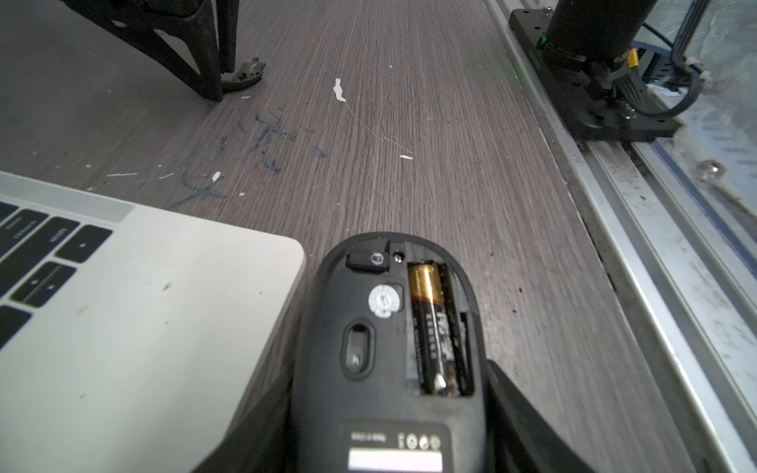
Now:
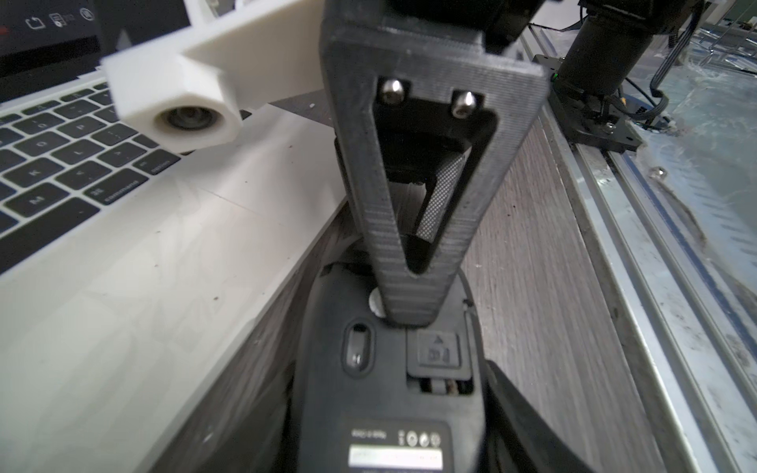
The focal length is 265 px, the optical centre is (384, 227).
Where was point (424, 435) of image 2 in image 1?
moved
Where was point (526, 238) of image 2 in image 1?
[546, 355]
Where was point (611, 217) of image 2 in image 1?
[663, 272]
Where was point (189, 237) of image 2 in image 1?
out of view
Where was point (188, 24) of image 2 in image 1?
out of view
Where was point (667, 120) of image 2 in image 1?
[699, 70]
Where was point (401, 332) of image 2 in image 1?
moved
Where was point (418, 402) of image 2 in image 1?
moved
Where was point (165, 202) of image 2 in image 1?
out of view
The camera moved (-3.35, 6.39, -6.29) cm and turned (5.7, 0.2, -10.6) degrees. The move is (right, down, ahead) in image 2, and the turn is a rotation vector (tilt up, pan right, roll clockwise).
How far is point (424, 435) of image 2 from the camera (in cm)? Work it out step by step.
Match in image 1: it moved, so can't triangulate
Depth ~ 6.6 cm
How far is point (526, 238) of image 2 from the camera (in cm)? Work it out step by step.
Match in image 1: (546, 355)
Lens distortion: small, but non-square pixels can throw off triangulation
Depth ~ 16.5 cm
